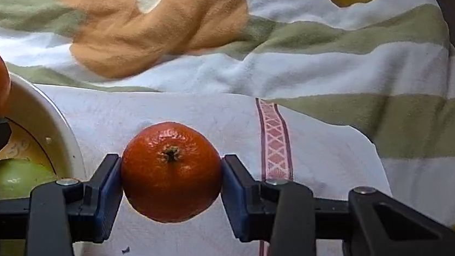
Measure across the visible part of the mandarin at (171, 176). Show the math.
Physical size ≈ 3.5 cm
Opposite edges: (171, 122), (171, 223)
Size in the image = 223 - 122 = 101 px
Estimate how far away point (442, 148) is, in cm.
36.9
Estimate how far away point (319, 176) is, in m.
0.210
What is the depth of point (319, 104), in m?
0.433
